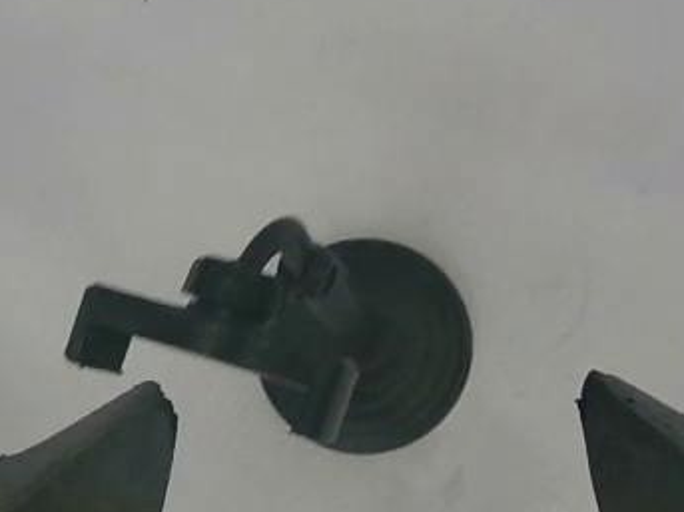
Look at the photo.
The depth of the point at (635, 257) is sixteen inches.
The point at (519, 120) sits seventeen inches from the camera.
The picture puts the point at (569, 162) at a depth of sixteen inches.
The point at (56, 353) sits seventeen inches from the camera.
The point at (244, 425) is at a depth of sixteen inches.
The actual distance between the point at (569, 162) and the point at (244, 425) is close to nine inches.
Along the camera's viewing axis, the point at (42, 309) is seventeen inches out.
